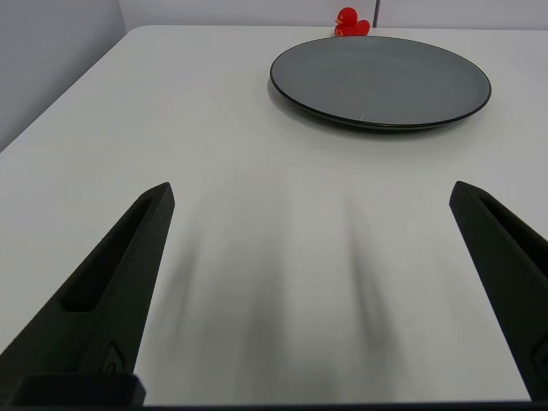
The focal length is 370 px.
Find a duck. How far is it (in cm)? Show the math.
Position in the image: (351, 23)
Edges: (335, 21), (368, 21)
Span in the image = 368 - 335 = 33 px
Physical span: about 4.7 cm
Depth = focal length * physical span / span in the image = 370 * 4.7 / 33 = 52.7 cm
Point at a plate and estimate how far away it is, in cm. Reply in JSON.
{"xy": [379, 81], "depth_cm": 41.4}
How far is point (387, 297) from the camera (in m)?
0.214
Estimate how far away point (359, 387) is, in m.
0.176
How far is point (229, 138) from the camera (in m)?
0.337
